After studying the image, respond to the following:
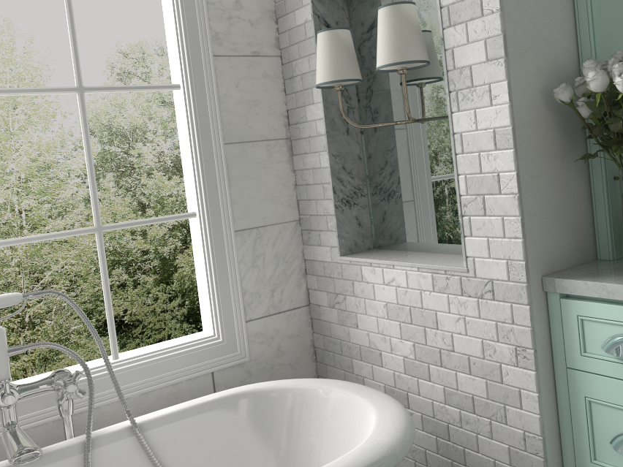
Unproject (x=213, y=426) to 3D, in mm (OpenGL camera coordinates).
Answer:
(-348, -684, -2360)

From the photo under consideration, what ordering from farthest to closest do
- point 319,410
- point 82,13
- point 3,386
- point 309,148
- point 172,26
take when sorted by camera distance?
point 82,13, point 309,148, point 172,26, point 319,410, point 3,386

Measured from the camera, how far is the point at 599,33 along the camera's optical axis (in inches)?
78.6

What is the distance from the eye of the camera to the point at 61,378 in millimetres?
2098

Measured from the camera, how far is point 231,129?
106 inches

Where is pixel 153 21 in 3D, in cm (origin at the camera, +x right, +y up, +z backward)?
(-190, 255, -771)

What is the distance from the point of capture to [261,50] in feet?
9.07

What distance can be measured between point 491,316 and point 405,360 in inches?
19.5

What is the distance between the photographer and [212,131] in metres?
2.65

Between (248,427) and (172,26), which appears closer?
(248,427)

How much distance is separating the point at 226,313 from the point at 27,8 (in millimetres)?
5733

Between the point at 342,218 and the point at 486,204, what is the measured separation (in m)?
0.81

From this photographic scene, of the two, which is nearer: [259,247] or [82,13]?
[259,247]

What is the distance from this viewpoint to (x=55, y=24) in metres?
7.11

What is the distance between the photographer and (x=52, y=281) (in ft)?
23.6

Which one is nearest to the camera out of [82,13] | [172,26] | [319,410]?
[319,410]

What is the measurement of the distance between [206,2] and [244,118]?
0.49 metres

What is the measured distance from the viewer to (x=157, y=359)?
8.37ft

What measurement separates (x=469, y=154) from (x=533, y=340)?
1.96 ft

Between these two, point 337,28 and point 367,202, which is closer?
point 337,28

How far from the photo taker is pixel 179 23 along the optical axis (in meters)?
2.55

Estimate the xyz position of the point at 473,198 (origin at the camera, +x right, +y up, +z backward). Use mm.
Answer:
(512, 111, -2031)

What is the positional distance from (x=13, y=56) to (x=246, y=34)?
204 inches
